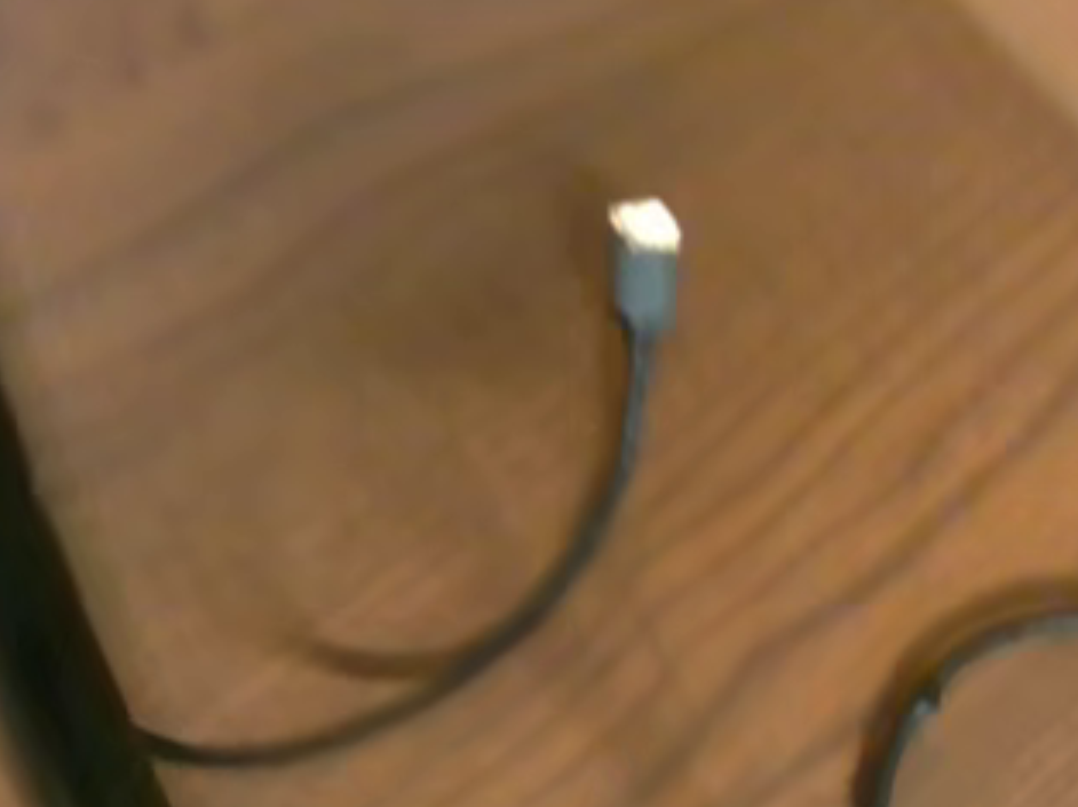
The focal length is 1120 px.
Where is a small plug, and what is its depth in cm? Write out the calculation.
Pixel: (647, 231)
Opposite edges: (642, 199), (652, 336)
Size in pixels = √((652 - 642)² + (336 - 199)²) = 137 px
Physical size ≈ 3.9 cm
Distance from the camera = focal length × physical size / size in pixels = 1120 × 3.9 / 137 = 31.9 cm
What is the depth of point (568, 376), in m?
0.315
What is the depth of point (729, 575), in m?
0.301
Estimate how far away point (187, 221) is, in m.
0.327
